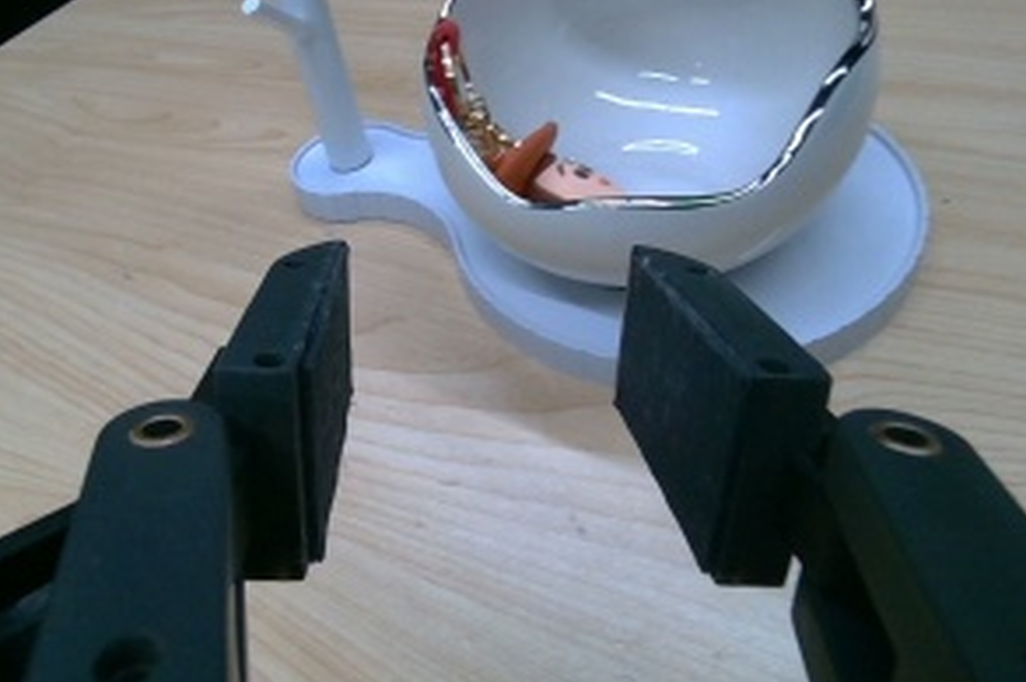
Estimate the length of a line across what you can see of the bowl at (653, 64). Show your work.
Real span ≈ 12.2 cm
Edges: (429, 113), (878, 60)
Apparent span = √((878 - 429)² + (113 - 60)²) = 452 px
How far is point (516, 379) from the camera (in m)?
0.258
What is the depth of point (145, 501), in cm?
6.2
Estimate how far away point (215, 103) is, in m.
0.452
